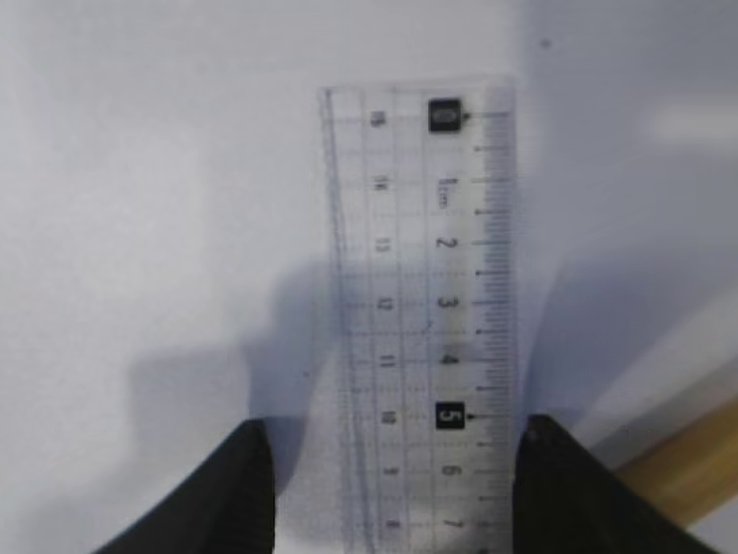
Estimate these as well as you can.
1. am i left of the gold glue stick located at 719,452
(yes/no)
yes
